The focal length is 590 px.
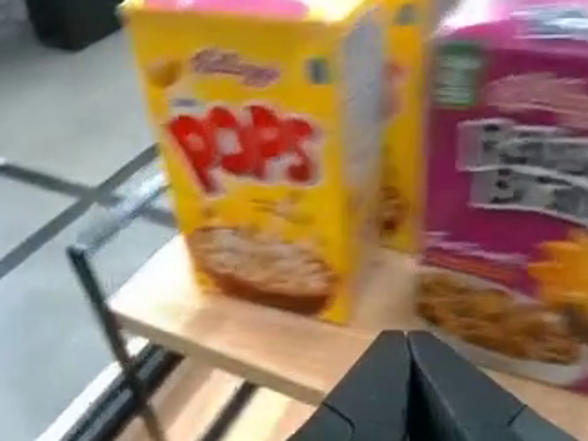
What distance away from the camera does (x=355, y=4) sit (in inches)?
6.95

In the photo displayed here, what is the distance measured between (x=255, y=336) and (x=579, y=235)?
0.428ft

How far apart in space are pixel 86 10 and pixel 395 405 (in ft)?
11.522

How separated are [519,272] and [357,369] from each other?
0.369 ft

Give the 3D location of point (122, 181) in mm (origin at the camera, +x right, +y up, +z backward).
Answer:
(-596, 134, -2166)

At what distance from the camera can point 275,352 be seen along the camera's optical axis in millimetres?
230

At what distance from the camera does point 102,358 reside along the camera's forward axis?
59.97 inches

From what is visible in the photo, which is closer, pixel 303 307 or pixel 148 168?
pixel 303 307

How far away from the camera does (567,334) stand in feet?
0.595

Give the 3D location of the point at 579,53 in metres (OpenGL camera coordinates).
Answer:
(0.068, 0.039, -0.135)

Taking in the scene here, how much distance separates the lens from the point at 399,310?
0.792 feet

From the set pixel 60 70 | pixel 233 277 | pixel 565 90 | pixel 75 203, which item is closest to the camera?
pixel 565 90

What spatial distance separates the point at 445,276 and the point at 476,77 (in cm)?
7.2

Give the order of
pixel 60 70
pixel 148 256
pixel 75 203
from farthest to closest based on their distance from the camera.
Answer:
pixel 60 70
pixel 75 203
pixel 148 256

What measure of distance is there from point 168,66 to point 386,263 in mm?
126

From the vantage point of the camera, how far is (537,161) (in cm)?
15.5

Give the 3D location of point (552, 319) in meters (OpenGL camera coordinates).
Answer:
(0.083, -0.032, -0.181)

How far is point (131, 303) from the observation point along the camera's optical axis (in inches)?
10.20

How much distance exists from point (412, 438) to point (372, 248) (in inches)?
6.34

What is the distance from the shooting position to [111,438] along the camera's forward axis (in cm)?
37.9

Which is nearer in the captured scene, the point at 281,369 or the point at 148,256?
the point at 281,369

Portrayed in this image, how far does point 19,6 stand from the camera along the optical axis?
3.745m
